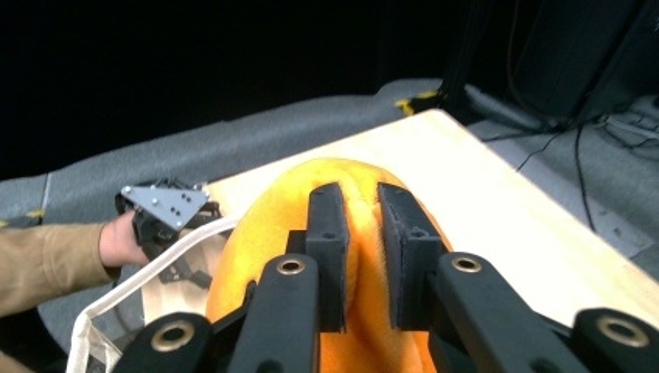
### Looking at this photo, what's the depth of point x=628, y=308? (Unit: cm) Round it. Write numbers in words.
forty centimetres

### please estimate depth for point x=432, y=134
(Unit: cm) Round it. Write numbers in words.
sixty-three centimetres

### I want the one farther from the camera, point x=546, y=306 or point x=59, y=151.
point x=59, y=151

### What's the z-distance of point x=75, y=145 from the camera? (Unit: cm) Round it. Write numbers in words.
one hundred forty-six centimetres

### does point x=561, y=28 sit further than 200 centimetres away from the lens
no

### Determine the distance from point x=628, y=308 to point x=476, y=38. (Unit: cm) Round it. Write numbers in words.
one hundred thirty-eight centimetres

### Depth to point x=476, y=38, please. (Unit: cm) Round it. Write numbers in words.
one hundred forty-nine centimetres

